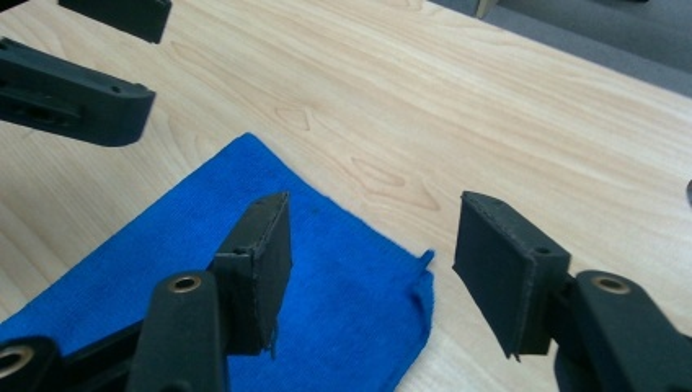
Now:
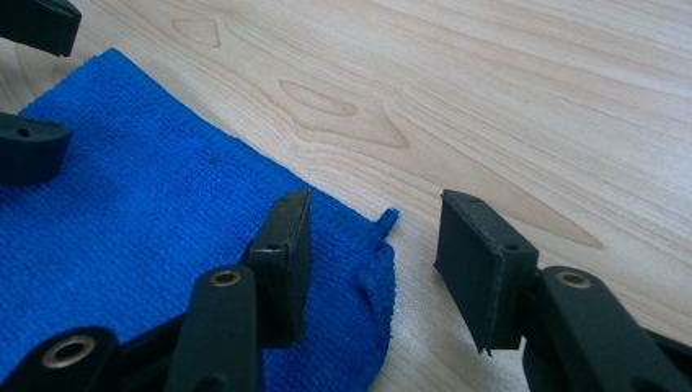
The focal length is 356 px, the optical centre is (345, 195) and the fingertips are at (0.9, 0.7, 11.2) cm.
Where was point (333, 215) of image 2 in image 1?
[393, 251]
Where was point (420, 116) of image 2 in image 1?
[447, 190]
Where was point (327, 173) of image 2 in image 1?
[386, 224]
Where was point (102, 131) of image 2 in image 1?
[245, 186]
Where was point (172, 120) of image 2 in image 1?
[286, 182]
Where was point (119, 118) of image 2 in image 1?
[255, 179]
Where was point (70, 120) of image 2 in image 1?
[227, 179]
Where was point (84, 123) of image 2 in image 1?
[235, 181]
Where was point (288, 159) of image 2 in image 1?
[360, 212]
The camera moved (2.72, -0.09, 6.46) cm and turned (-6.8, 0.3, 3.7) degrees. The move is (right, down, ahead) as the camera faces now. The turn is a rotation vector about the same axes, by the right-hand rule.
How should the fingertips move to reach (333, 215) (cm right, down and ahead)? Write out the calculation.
Match in image 1: (393, 251)
Lens distortion: small
Corrected for the turn = (393, 251) rotated by (6.8, -0.3, -3.7) degrees = (393, 205)
Shift in x = 393 − 333 = 60 px
Pixels from centre = 393 − 345 = 48 px
Depth = (focal length × move right − pixels from centre × move ahead) ÷ shift = (356 × 2.72 − 48 × 6.46) ÷ 60 = (968.32 − 310.08) ÷ 60 = 658.24 ÷ 60 = 11.0 cm
Right of the camera = (x − centre x) × depth ÷ focal length = (333 − 345) × 11.0 ÷ 356 = -0.4 cm
Down from the camera = (y − centre y) × depth ÷ focal length = (215 − 195) × 11.0 ÷ 356 = 0.6 cm
From the fingertips = (right, down, depth) − fingertips = (-0.4, 0.6, 11.0) − (0.9, 0.7, 11.2) = (-1.3, -0.1, -0.2) cm
Between the fingers? yes
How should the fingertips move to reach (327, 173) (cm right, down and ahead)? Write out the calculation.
Match in image 1: (386, 224)
Lens distortion: small
Corrected for the turn = (386, 224) rotated by (6.8, -0.3, -3.7) degrees = (384, 179)
Shift in x = 384 − 327 = 57 px
Pixels from centre = 384 − 345 = 39 px
Depth = (focal length × move right − pixels from centre × move ahead) ÷ shift = (356 × 2.72 − 39 × 6.46) ÷ 57 = (968.32 − 251.94) ÷ 57 = 716.38 ÷ 57 = 12.6 cm
Right of the camera = (x − centre x) × depth ÷ focal length = (327 − 345) × 12.6 ÷ 356 = -0.6 cm
Down from the camera = (y − centre y) × depth ÷ focal length = (173 − 195) × 12.6 ÷ 356 = -0.8 cm
From the fingertips = (right, down, depth) − fingertips = (-0.6, -0.8, 12.6) − (0.9, 0.7, 11.2) = (-1.5, -1.5, 1.4) cm
Between the fingers? no
